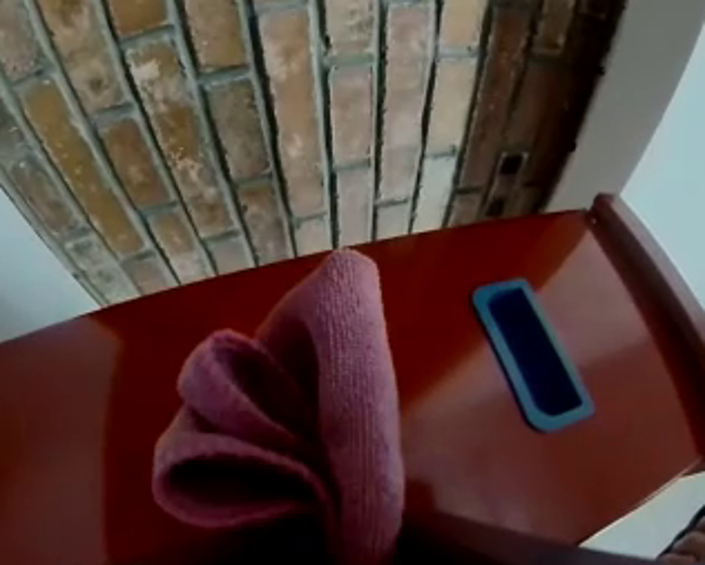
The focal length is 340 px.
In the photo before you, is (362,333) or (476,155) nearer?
(362,333)

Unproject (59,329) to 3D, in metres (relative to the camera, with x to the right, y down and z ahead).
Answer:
(-0.170, 0.021, 0.158)

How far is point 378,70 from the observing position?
32.5 centimetres

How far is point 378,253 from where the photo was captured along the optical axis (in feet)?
0.612

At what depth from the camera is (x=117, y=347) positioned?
0.150 m

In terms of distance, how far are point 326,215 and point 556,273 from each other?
0.318 m

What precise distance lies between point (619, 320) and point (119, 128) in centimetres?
43.0

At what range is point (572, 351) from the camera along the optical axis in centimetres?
14.5

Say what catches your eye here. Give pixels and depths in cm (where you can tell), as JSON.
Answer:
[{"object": "blue inset handle", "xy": [532, 353], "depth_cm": 14.4}, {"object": "cloth", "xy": [295, 405]}, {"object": "red wall", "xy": [61, 449], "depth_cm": 11.5}]

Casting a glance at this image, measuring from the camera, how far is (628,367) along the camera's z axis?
0.459 ft

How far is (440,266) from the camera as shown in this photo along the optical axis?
179 millimetres

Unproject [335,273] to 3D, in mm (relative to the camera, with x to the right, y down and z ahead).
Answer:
(-5, -3, 99)

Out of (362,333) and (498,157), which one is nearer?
(362,333)

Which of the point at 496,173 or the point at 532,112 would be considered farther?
the point at 496,173

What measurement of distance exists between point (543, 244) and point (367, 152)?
258 millimetres

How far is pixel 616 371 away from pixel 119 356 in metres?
0.250

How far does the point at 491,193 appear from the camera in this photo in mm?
485

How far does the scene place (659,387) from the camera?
13.3 centimetres
